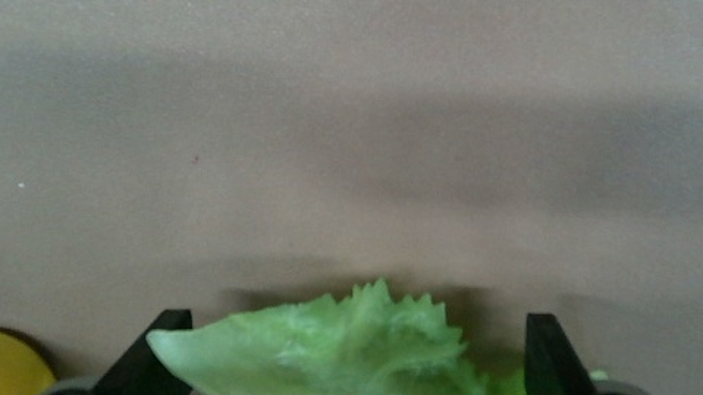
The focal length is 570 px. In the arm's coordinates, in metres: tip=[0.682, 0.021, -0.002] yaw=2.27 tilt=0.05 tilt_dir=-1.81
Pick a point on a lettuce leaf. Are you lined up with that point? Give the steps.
Lettuce leaf: pixel (363, 375)
Where the gripper would land: (363, 326)
Gap right in the picture ≈ 0.002 m
Gap up in the picture ≈ 0.001 m
Picture right, in the arm's axes = (cos(yaw), sin(yaw)) = (cos(2.27), sin(2.27)) = (-0.644, 0.765)
Picture up, in the arm's axes = (-sin(yaw), cos(yaw)) = (-0.765, -0.644)
Move = gap right × picture right + gap up × picture up = 0.002 × (-0.644, 0.765) + 0.001 × (-0.765, -0.644) = (-0.002, 0.001) m
Target = tip + move = (0.682, 0.021) + (-0.002, 0.001) = (0.680, 0.022) m
Distance to move = √((-0.002)² + 0.001²) = 0.002 m
Lined up (within 0.02 m)? 0.002 < 0.02, so yes
